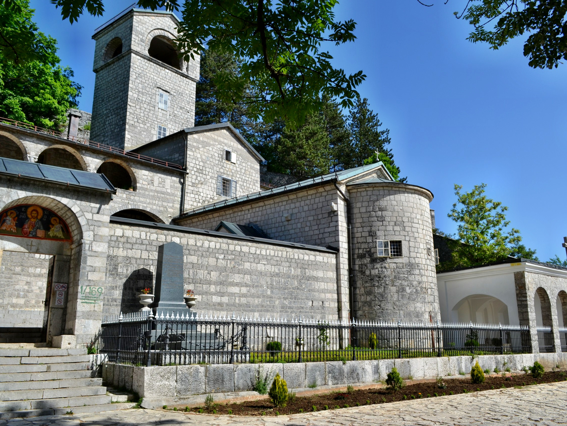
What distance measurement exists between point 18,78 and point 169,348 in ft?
88.1

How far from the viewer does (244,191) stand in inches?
1164

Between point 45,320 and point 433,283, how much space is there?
567 inches

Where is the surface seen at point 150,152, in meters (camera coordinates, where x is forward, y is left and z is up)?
(29.40, 8.31, 3.81)

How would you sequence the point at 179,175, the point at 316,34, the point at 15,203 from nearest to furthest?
the point at 316,34 → the point at 15,203 → the point at 179,175

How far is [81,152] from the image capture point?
24.0 metres

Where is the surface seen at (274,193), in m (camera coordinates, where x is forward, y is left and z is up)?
(20.88, 0.41, 0.89)

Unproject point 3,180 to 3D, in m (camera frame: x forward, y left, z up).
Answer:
(10.41, 6.17, 0.72)

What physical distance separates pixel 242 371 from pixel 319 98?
605cm

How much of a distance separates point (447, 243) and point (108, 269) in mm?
22775

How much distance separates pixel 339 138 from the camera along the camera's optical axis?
154 ft

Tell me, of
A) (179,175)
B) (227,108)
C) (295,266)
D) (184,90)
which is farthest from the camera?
(227,108)

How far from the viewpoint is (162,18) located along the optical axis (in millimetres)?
34422

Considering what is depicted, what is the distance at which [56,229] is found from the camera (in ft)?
38.2

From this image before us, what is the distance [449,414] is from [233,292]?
8.29 metres

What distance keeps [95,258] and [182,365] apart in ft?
12.4

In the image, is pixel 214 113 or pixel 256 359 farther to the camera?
pixel 214 113

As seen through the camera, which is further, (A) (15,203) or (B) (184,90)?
(B) (184,90)

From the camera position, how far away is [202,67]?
45711 millimetres

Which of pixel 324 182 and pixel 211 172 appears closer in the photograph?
pixel 324 182

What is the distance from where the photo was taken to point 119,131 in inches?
1237

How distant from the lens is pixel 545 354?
17795 mm

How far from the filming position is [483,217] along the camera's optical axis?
95.6 feet
